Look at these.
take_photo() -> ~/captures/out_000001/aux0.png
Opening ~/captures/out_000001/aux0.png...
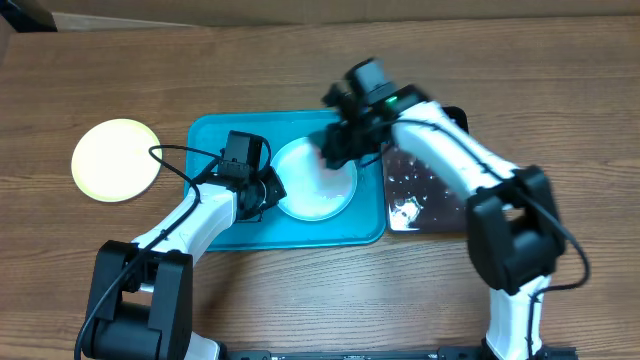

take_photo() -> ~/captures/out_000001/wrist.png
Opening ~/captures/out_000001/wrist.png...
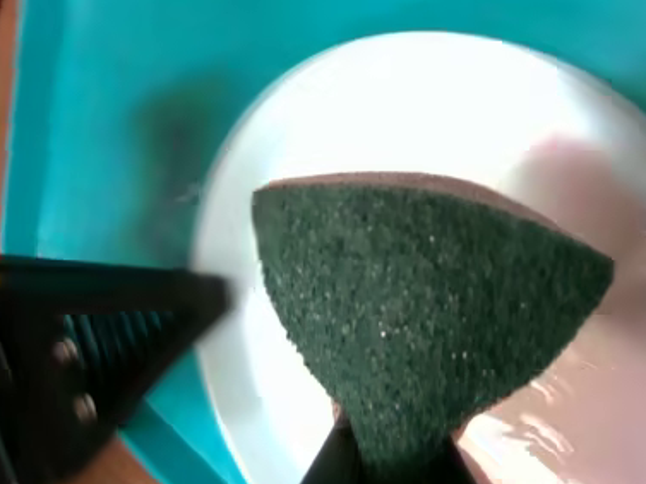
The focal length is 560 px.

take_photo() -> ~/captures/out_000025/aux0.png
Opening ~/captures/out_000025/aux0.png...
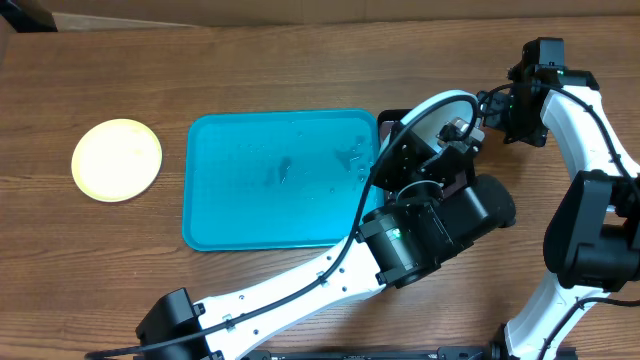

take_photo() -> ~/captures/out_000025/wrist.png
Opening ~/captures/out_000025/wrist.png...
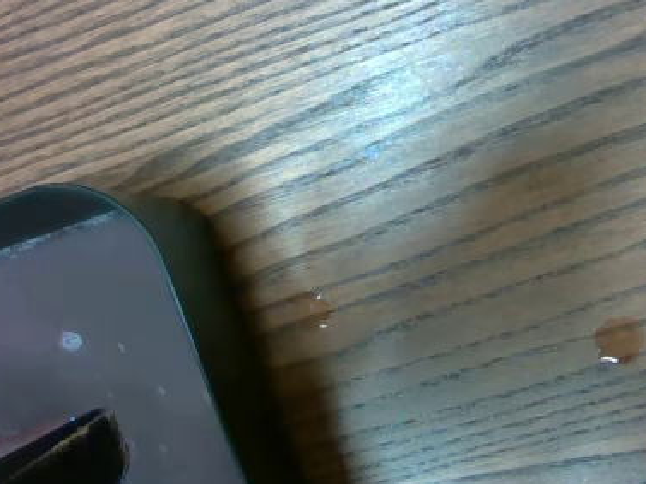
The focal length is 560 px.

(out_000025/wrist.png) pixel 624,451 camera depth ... 0.15 m.
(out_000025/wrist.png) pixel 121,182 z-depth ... 0.18 m.
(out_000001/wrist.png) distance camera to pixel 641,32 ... 0.13 m.
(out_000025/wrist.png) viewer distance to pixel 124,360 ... 0.18 m.
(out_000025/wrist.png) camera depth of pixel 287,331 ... 0.17 m.
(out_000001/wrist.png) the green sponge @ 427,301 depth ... 0.08 m.
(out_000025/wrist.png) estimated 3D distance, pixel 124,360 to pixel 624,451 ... 0.15 m.
